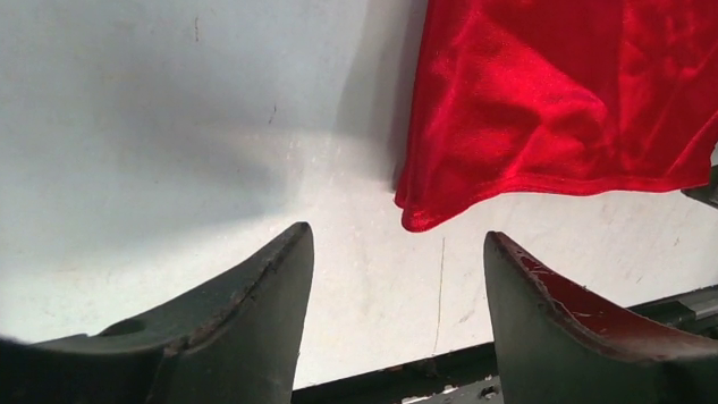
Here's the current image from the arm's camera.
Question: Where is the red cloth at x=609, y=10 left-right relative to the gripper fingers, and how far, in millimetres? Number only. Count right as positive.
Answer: 83

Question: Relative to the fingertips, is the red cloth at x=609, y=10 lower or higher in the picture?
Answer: higher

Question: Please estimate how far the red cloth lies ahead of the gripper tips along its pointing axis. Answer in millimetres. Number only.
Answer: 91

